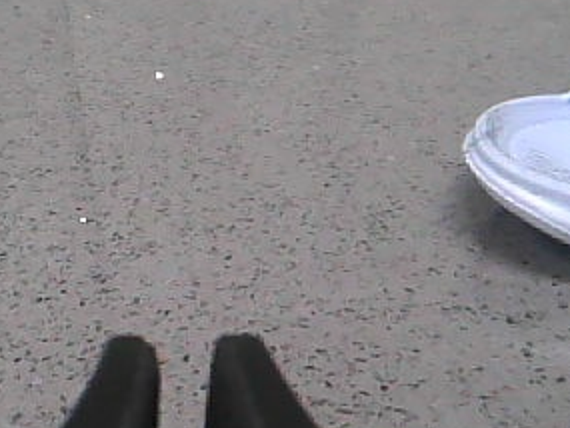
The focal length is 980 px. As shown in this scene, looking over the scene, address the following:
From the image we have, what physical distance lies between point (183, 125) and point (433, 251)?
135 millimetres

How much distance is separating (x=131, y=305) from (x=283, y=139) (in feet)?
0.41

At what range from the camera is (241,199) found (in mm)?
347

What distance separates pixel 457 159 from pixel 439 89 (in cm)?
7.0

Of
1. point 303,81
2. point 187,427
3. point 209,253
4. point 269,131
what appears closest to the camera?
point 187,427

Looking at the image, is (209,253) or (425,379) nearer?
(425,379)

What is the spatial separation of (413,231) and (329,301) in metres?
0.05

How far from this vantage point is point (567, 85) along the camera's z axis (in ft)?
1.43

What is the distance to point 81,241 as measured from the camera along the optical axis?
323mm

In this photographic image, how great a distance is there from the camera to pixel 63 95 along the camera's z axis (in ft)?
1.44

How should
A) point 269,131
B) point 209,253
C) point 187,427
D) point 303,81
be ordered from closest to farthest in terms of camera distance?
point 187,427 < point 209,253 < point 269,131 < point 303,81

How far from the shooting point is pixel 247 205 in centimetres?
34.4

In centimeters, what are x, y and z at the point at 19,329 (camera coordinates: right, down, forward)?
(-7.6, 3.3, 28.0)

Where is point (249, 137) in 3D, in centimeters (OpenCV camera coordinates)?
(-1.4, -3.1, 39.4)

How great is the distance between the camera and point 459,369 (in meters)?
0.26

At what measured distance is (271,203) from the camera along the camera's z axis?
345mm

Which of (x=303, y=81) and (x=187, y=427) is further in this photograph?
(x=303, y=81)

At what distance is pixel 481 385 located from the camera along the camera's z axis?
0.26m

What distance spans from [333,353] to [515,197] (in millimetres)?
71

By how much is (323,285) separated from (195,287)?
0.04m

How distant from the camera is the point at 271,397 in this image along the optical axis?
9.9cm

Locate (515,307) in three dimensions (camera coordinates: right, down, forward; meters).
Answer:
(0.063, 0.025, 0.288)
